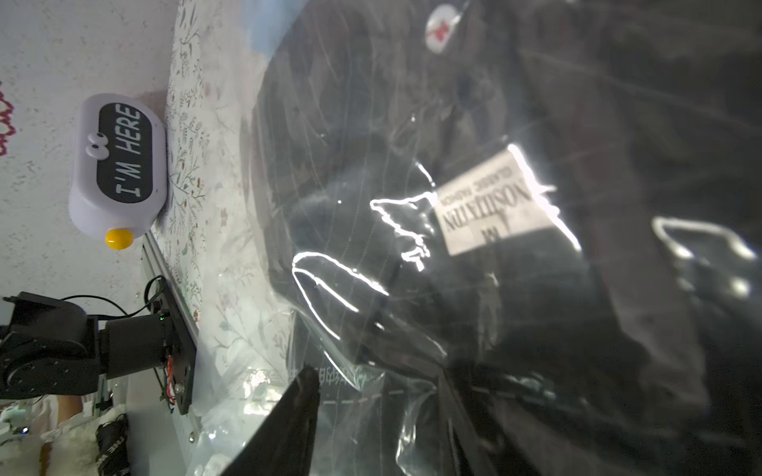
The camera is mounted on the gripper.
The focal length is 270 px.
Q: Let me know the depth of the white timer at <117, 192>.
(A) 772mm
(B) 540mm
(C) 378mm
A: (C) 378mm
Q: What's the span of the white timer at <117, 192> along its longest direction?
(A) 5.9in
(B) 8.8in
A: (B) 8.8in
